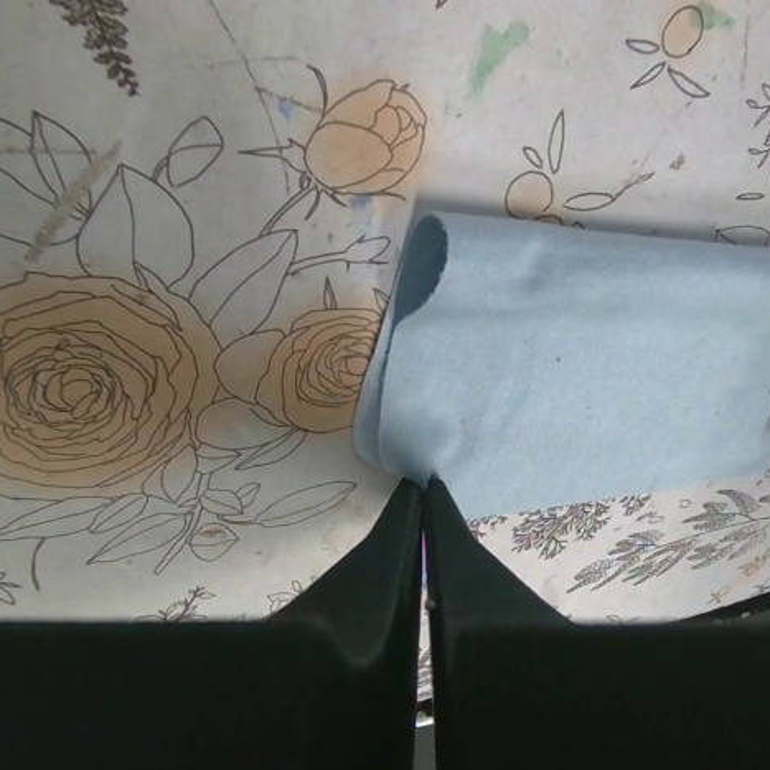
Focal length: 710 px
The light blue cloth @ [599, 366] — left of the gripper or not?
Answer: No
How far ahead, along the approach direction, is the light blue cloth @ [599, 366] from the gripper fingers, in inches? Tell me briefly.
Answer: About 0.9 inches, forward only.
